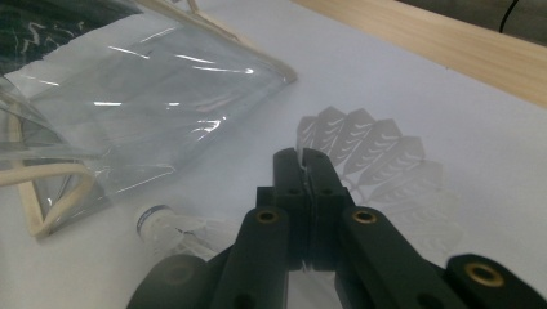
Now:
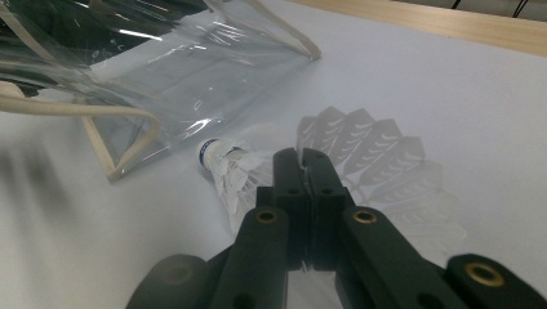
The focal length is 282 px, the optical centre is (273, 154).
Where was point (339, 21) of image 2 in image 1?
[323, 29]
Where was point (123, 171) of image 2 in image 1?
[53, 226]
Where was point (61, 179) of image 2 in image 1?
out of view
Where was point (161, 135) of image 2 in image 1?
[103, 177]
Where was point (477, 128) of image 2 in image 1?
[466, 213]
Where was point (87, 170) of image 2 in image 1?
[11, 219]
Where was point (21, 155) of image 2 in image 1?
out of view
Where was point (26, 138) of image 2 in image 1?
out of view
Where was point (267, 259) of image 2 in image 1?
on the gripper
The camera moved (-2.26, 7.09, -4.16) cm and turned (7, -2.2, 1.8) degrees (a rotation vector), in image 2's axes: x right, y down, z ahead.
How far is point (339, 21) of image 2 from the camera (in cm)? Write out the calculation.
Same point in image 1: (323, 29)
Lens distortion: small
With the camera's turn undone = (323, 29) rotated by (-7, 2.2, -1.8) degrees = (328, 66)
Disparity in y = 66 - 21 = 45 px
Pixels from centre = 66 - 154 = -88 px
Depth = (focal length * move down - pixels from centre * move ahead) / disparity = (282 * 7.09 - (-88) * (-4.16)) / 45 = (1999.38 - 366.08) / 45 = 1633.3 / 45 = 36.3 cm
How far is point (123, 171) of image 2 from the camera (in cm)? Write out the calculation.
Same point in image 1: (53, 226)
Lens distortion: small
With the camera's turn undone = (53, 226) rotated by (-7, 2.2, -1.8) degrees = (64, 268)
Disparity in y = 268 - 171 = 97 px
Pixels from centre = 268 - 154 = 114 px
Depth = (focal length * move down - pixels from centre * move ahead) / disparity = (282 * 7.09 - 114 * (-4.16)) / 97 = (1999.38 - (-474.24)) / 97 = 2473.62 / 97 = 25.5 cm
